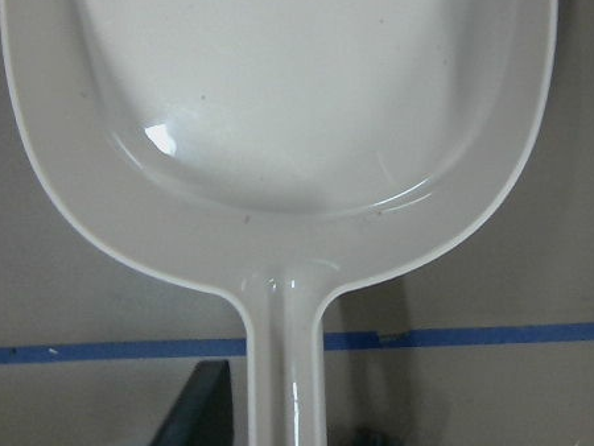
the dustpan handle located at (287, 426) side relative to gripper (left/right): Left
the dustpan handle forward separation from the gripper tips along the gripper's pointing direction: 80mm
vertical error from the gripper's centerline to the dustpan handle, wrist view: Down by 62mm
